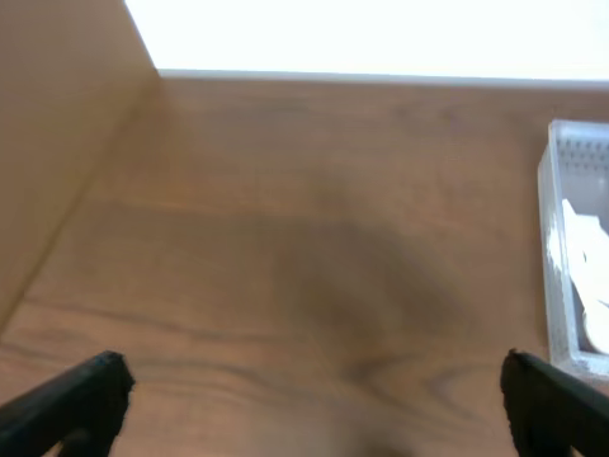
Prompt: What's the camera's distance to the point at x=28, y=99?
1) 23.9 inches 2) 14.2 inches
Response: 1

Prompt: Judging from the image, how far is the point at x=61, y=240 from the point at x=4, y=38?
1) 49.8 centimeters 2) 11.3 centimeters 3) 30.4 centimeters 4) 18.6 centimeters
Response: 3

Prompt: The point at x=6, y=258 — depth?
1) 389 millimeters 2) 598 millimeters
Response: 2

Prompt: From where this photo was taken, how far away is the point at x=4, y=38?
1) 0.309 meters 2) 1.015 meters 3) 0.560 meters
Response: 3

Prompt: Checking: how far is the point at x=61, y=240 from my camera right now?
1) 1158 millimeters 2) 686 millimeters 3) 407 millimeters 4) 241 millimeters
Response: 2

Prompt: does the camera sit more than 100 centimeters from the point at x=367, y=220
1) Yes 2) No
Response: 2

